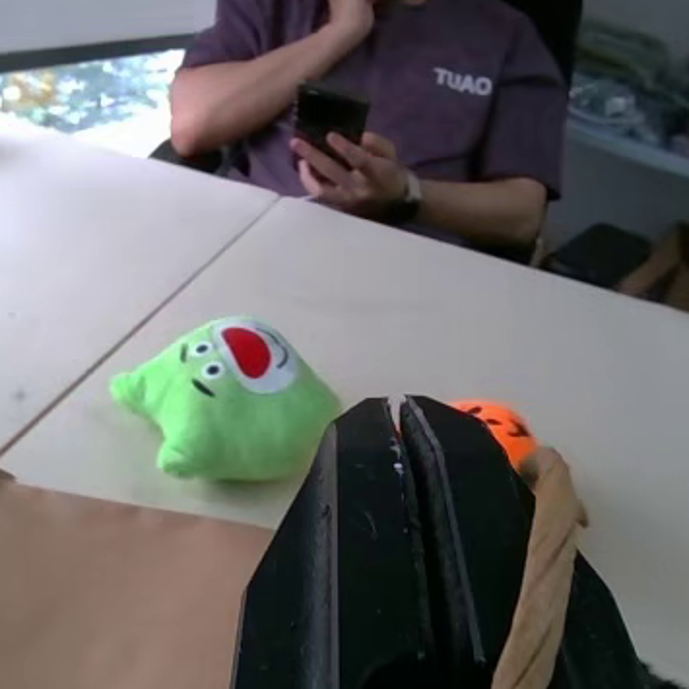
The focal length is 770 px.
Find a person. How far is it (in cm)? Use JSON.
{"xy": [379, 72], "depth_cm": 102.5}
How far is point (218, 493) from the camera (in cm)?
34.4
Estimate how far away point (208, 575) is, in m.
0.300
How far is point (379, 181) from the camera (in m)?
0.886
